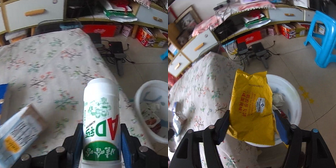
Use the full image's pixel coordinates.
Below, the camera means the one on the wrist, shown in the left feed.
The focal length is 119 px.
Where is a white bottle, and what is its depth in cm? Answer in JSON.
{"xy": [101, 111], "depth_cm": 9.9}
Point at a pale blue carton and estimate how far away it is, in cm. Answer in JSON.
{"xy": [15, 130], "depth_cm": 14.2}
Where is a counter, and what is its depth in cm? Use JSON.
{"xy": [48, 63], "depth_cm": 27.1}
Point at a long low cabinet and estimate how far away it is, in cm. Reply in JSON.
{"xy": [32, 13], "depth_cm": 47.2}
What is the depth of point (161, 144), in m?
0.559
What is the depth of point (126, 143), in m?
0.084
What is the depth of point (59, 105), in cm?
22.4
